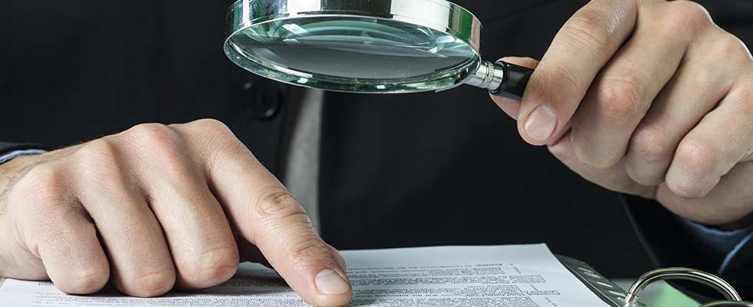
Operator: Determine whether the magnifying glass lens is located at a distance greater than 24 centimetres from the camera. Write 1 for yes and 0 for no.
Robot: 1
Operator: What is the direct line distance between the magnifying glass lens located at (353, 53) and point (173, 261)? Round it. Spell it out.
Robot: Eleven centimetres
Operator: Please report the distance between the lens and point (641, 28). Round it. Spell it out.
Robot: Fifty centimetres
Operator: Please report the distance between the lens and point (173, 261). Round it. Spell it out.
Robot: Forty-three centimetres
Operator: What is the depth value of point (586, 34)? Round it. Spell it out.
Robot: Forty-eight centimetres
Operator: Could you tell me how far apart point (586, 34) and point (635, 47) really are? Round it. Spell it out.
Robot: Three centimetres
